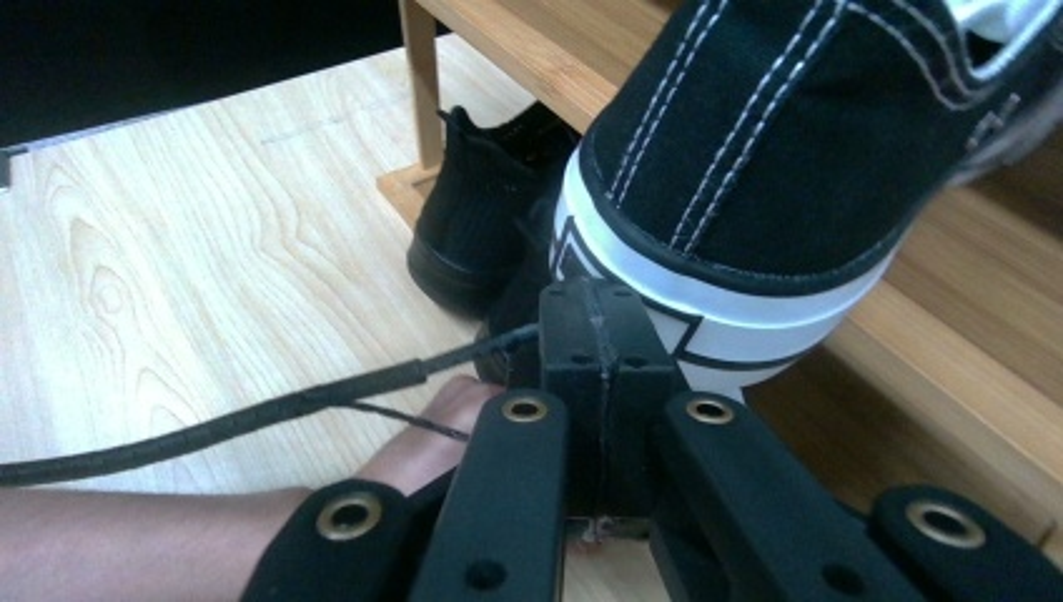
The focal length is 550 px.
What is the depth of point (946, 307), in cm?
14.8
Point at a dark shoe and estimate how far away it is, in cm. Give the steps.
Location: (467, 249)
Opposite edges: (429, 297), (514, 118)
Size in pixels = sqrt((514 - 429)^2 + (297 - 118)^2) = 198 px
Actual size ≈ 11.9 cm
Distance from the camera = focal length * actual size / size in pixels = 550 * 11.9 / 198 = 33.1 cm
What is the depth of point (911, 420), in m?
0.33
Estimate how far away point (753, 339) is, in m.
0.14
